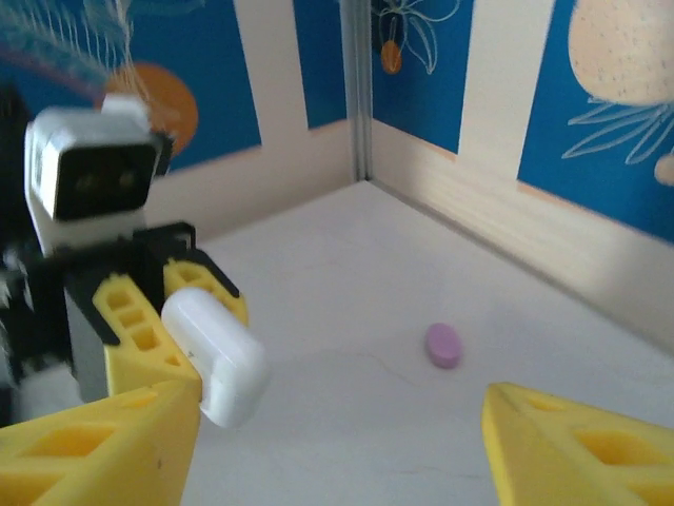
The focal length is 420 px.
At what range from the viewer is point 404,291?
0.651m

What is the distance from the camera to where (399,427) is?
0.472 meters

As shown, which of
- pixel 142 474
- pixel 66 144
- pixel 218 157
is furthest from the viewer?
pixel 218 157

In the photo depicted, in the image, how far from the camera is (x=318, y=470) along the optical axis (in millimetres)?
440

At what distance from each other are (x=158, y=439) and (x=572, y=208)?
0.639 meters

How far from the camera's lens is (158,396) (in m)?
0.080

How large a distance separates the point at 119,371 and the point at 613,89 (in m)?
0.575

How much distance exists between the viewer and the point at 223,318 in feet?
0.552

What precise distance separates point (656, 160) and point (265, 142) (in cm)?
63.5

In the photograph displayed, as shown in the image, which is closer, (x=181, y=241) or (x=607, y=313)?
(x=181, y=241)

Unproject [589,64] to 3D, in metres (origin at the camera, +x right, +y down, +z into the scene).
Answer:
(0.307, -0.227, 0.494)

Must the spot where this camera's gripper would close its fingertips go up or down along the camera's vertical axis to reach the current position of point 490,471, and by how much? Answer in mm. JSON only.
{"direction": "down", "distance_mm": 193}

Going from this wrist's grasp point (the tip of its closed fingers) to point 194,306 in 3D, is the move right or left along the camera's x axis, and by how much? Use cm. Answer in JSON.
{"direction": "left", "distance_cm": 5.9}

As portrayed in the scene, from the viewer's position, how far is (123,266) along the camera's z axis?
204 mm

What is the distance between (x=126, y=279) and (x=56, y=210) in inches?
1.57

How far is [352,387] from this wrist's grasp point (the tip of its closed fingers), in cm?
44.6

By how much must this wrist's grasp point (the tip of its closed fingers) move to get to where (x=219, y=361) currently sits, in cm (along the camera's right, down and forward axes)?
(-4.5, 0.7, 6.3)

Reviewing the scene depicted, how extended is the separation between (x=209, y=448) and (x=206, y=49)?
0.609 m

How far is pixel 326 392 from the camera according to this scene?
516 mm

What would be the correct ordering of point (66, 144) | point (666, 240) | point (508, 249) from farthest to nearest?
point (508, 249) > point (666, 240) > point (66, 144)

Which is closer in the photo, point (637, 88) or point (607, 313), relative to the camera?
point (637, 88)

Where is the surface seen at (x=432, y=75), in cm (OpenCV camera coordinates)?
(16.8, -30.7, 71.2)

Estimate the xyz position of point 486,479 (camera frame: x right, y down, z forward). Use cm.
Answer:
(15.5, 23.2, 42.1)

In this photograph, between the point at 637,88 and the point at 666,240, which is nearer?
the point at 637,88

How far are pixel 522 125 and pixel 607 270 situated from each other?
0.779 feet

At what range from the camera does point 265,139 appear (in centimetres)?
83.0

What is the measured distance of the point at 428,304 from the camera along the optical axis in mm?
626
